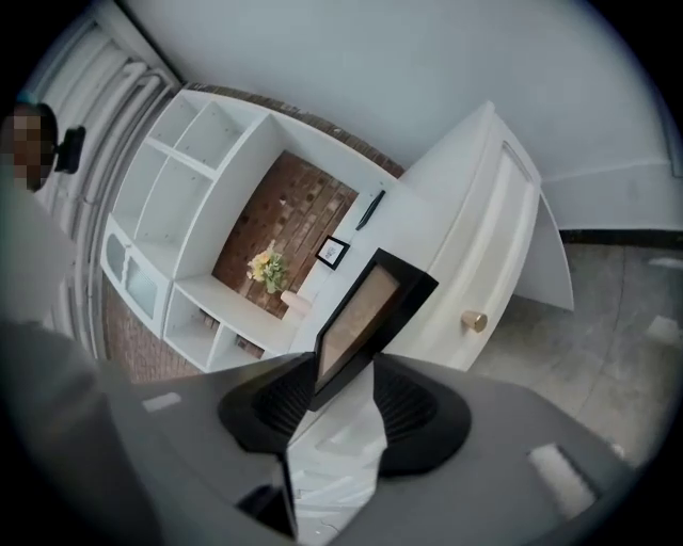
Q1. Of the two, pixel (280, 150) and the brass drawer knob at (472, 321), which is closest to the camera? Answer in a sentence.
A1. Between pixel (280, 150) and the brass drawer knob at (472, 321), the one that comes first in depth is the brass drawer knob at (472, 321).

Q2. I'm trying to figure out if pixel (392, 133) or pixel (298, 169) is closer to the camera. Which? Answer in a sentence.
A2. Of pixel (392, 133) and pixel (298, 169), the lower depth value goes to pixel (392, 133).

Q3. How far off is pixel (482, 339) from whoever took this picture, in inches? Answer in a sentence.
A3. The z-distance from the camera to pixel (482, 339) is 6.0 inches.

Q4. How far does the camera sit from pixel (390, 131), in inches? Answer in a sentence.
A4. From the lens, pixel (390, 131) is about 22.4 inches away.

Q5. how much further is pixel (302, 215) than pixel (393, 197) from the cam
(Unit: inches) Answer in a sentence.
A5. From the camera, pixel (302, 215) is more distant than pixel (393, 197) by 13.7 inches.

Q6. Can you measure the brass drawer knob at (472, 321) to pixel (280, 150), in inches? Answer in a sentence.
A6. Measured point to point, the brass drawer knob at (472, 321) and pixel (280, 150) are 33.7 inches apart.

